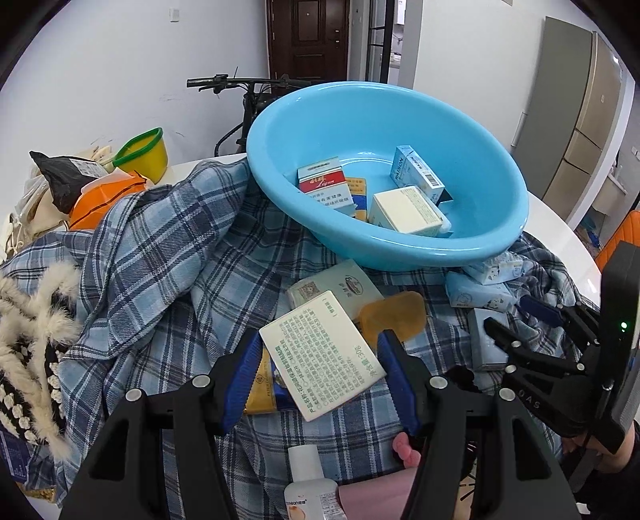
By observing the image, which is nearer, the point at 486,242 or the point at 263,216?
the point at 486,242

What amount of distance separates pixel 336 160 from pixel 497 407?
0.293 m

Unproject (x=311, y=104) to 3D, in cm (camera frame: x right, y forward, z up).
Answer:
(-1.0, 26.6, 21.5)

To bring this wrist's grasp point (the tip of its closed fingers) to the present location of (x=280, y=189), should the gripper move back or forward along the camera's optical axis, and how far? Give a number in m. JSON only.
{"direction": "forward", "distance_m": 0.034}

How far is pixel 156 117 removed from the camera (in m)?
0.689

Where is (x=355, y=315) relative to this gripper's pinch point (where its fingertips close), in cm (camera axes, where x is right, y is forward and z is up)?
(3.0, 7.2, -0.3)

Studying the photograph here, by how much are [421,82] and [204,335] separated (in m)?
1.612

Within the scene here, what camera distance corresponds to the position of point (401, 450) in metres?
0.136

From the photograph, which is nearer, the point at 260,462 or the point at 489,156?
the point at 260,462

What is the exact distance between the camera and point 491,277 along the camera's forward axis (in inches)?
8.41

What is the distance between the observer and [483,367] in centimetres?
17.5

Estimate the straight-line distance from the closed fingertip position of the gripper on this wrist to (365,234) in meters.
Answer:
0.065

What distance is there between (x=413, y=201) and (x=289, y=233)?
0.148m

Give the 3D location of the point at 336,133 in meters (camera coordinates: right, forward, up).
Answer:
(0.024, 0.310, 0.195)

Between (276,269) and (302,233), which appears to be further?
(302,233)

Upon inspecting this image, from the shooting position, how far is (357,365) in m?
0.099

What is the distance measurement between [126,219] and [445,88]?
66.05 inches

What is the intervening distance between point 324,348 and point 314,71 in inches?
159.97

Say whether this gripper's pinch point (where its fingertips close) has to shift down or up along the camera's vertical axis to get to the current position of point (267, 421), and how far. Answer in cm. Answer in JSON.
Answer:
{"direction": "down", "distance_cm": 8.6}

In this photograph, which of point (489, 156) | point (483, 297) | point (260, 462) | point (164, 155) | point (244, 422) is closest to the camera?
point (260, 462)

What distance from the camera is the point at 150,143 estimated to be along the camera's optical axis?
33.1cm

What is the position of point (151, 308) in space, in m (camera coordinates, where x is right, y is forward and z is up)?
(-0.126, 0.151, -0.029)

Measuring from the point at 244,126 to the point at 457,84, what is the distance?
4.262 feet

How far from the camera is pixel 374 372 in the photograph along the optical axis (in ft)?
0.316

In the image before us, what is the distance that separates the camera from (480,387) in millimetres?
170

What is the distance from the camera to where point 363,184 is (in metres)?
0.297

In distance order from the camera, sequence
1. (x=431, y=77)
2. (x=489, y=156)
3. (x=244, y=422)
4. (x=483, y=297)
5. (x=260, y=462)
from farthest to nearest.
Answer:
(x=431, y=77) > (x=489, y=156) > (x=483, y=297) > (x=244, y=422) > (x=260, y=462)
